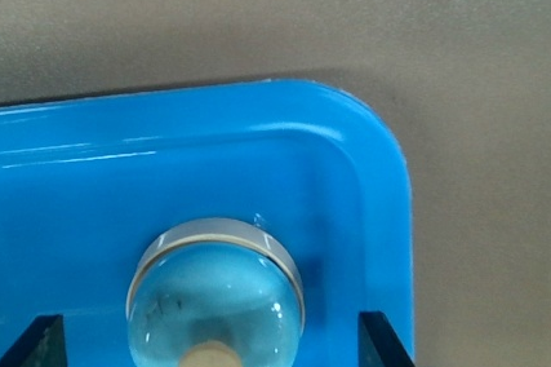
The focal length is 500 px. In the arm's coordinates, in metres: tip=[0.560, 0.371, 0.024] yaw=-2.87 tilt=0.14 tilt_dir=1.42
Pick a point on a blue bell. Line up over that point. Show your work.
Blue bell: at (213, 313)
Spot straight below the gripper: (211, 322)
Error right in the image ≈ 0.002 m
Error up in the image ≈ 0.011 m
Image right, in the arm's axes = (cos(yaw), sin(yaw)) = (cos(-2.87), sin(-2.87)) = (-0.963, -0.268)
Image up, in the arm's axes = (-sin(yaw), cos(yaw)) = (0.268, -0.963)
Move = error right × image right + error up × image up = 0.002 × (-0.963, -0.268) + 0.011 × (0.268, -0.963) = (0.001, -0.011) m
Goal = tip + move = (0.560, 0.371) + (0.001, -0.011) = (0.561, 0.360) m
Distance to move = √(0.001² + (-0.011)²) = 0.011 m
Lined up before moving (within 0.02 m)? 0.011 < 0.02, so yes
